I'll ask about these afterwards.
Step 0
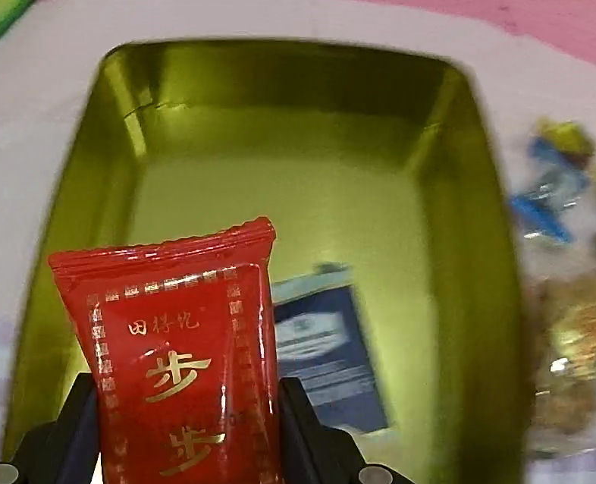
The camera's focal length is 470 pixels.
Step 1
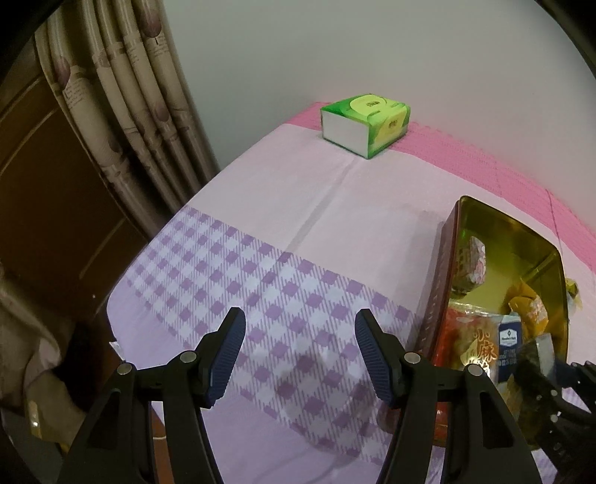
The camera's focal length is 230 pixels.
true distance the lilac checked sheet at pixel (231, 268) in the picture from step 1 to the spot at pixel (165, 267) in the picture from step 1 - 8.9 centimeters
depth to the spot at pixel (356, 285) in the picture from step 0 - 20.4 centimeters
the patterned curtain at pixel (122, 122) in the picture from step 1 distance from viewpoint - 46.8 centimeters
